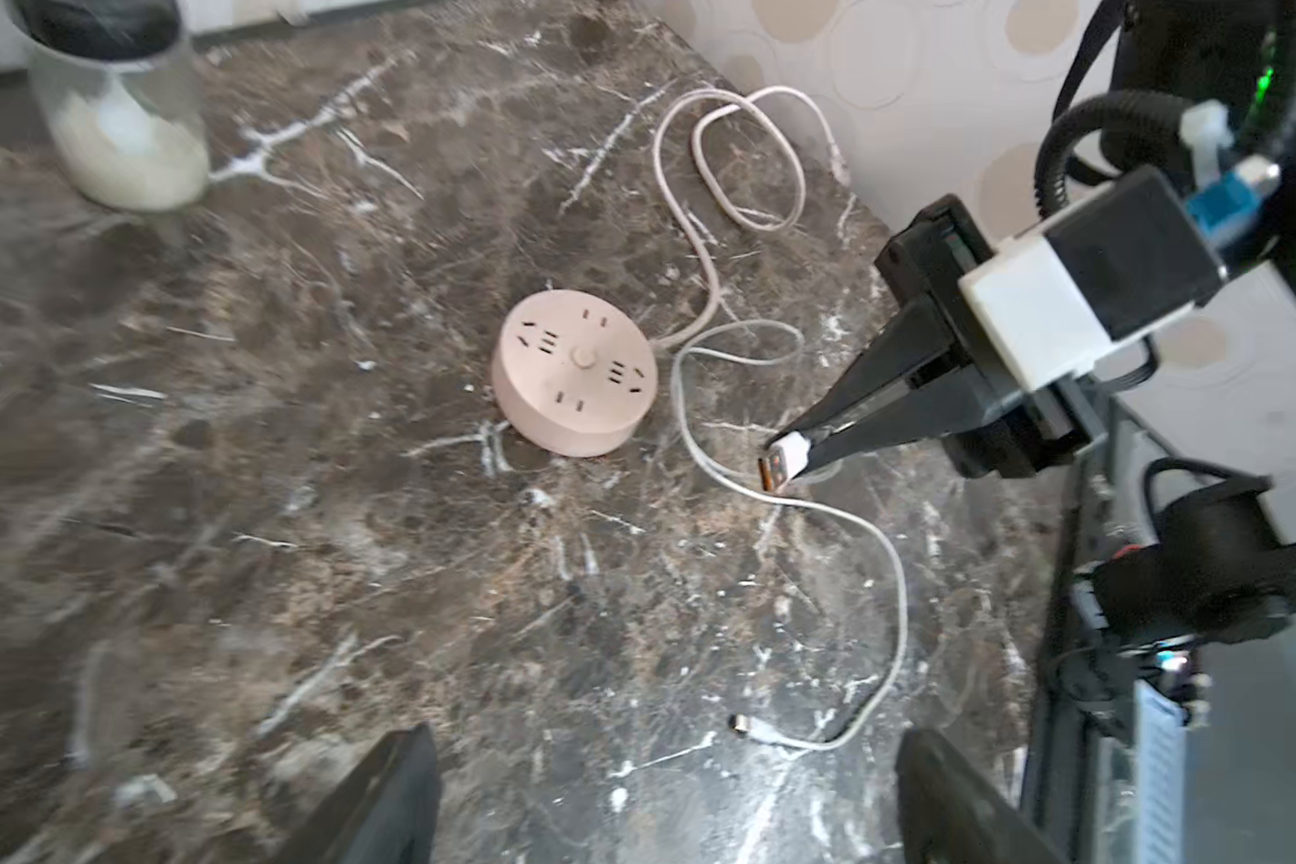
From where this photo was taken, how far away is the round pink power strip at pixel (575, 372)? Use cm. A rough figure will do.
37
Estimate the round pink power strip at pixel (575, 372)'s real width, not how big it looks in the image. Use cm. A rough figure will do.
10
